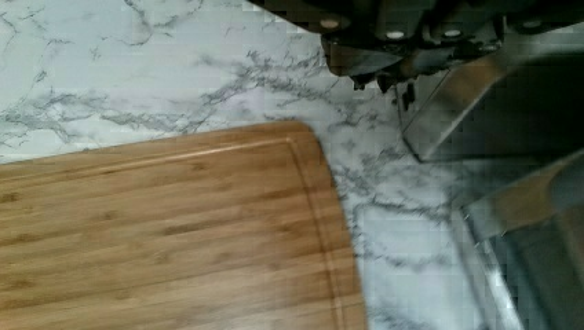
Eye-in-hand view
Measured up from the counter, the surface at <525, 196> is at 12.5 centimetres.
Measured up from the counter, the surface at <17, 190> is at 1.8 centimetres.
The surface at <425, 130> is 6.4 centimetres above the counter.
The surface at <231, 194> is 1.8 centimetres above the counter.
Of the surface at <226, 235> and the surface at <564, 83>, the surface at <226, 235> is lower.
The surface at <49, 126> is 0.0 centimetres above the counter.
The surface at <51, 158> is 1.9 centimetres above the counter.
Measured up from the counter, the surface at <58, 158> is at 1.9 centimetres.
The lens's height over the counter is 37.7 centimetres.
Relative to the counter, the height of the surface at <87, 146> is 0.0 centimetres.
